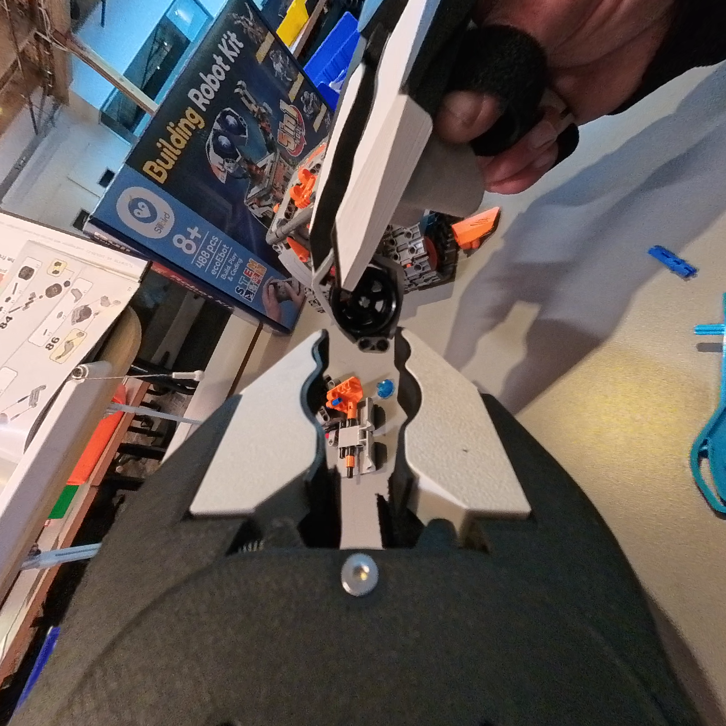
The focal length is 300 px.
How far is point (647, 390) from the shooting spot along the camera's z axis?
0.146 meters

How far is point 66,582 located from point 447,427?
6.822ft

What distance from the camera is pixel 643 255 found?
0.169m

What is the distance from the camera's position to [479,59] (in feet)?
0.335

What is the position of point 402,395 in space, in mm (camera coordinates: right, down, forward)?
(14, 12, 108)

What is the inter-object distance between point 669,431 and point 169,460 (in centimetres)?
19.3

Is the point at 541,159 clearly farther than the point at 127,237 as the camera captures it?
No

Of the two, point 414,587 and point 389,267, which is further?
point 389,267

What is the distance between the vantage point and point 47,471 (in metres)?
0.249

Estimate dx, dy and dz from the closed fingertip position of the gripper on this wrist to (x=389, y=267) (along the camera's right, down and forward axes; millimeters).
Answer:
(11, -26, -21)

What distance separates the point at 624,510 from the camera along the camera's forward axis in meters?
0.135

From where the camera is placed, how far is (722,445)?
12.0 cm

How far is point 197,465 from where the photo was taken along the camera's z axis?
0.235ft

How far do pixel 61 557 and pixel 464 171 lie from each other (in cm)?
44.4

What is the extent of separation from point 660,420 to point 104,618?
0.651ft

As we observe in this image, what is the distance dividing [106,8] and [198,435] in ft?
26.568

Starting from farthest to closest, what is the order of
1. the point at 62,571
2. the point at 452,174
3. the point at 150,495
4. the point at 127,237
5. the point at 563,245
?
1. the point at 62,571
2. the point at 127,237
3. the point at 563,245
4. the point at 452,174
5. the point at 150,495

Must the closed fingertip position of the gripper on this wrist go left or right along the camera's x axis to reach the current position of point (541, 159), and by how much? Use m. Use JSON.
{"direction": "right", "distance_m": 0.091}

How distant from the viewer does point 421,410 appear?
0.285 ft

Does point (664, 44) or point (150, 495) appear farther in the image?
point (664, 44)

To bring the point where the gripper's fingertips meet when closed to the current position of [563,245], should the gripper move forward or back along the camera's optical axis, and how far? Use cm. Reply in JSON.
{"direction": "forward", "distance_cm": 5.1}

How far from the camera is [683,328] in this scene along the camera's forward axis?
0.146 m

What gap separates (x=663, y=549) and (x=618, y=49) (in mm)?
208

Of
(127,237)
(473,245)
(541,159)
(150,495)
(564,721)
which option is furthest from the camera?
(127,237)

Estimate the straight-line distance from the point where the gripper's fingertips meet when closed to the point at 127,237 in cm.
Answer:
27.6

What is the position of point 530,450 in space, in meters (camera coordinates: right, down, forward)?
(0.041, 0.021, 0.075)

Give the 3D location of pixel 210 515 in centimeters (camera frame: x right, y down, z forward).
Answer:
(-3.1, 3.1, 6.2)
